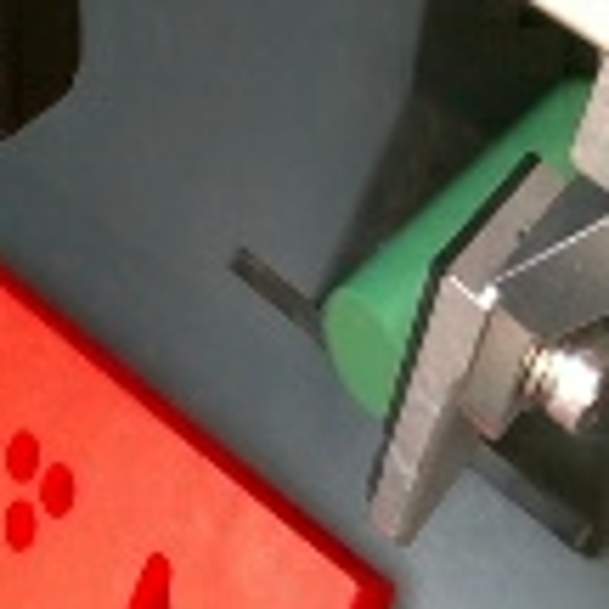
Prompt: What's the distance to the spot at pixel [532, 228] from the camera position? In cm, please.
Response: 11.3 cm

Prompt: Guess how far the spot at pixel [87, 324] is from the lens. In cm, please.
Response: 38.8 cm

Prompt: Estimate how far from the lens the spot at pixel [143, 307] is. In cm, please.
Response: 37.9 cm

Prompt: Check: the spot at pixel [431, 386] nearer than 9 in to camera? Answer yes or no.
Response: yes

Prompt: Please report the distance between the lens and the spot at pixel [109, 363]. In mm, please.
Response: 349 mm

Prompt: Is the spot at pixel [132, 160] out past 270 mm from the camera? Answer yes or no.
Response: yes

